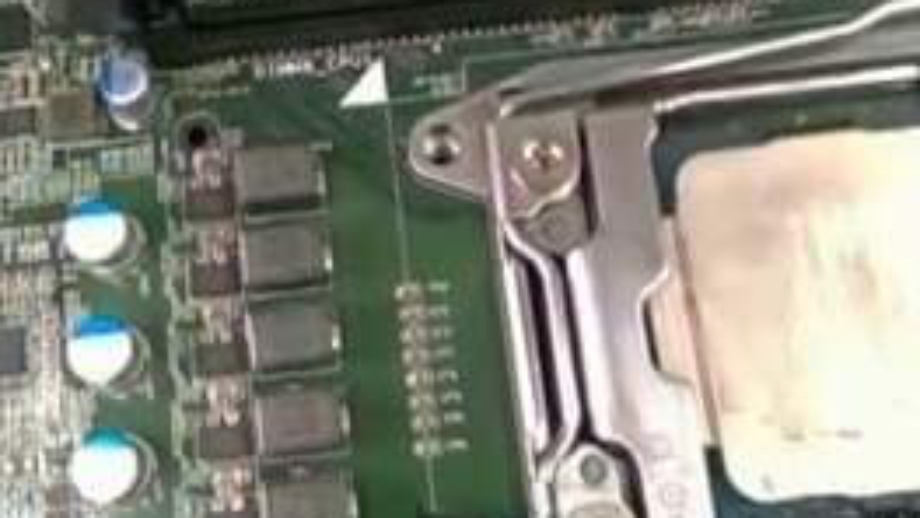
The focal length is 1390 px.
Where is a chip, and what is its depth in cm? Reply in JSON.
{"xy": [288, 253], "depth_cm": 17.7}
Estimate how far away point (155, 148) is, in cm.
18.7
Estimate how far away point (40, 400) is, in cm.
17.6
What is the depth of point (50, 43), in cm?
19.3
